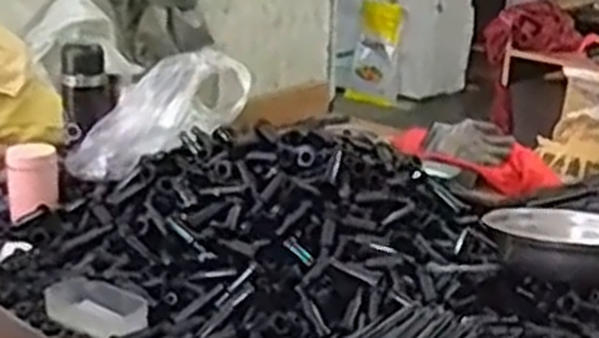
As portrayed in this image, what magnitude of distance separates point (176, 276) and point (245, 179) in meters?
0.16

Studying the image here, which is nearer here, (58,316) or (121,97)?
(58,316)

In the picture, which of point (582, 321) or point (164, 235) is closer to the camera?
point (582, 321)

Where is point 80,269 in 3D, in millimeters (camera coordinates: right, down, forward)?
(-256, 119, 1097)

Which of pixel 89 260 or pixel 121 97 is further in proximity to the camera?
pixel 121 97

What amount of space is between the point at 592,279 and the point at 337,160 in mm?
352

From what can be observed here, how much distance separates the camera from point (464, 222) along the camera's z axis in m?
1.13

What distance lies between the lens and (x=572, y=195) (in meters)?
1.29

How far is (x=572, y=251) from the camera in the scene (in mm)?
951

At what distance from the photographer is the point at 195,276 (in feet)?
3.41

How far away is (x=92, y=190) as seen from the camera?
1.28 m

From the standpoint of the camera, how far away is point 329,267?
1.03m

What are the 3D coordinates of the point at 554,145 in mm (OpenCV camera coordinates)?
(709, -66, 2446)

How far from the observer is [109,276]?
1.06 meters

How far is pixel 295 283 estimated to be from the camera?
1006 millimetres

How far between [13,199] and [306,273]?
18.81 inches

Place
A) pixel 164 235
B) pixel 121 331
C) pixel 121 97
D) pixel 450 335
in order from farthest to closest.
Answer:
1. pixel 121 97
2. pixel 164 235
3. pixel 121 331
4. pixel 450 335

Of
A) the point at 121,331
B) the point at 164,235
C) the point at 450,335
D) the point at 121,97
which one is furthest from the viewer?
the point at 121,97

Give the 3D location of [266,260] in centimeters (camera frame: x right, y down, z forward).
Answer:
(-3.7, 10.4, 103.3)

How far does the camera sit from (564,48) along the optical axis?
2.61 metres

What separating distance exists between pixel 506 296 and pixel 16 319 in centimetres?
55.2

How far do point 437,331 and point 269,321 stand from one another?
184 millimetres

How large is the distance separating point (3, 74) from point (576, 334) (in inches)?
72.13
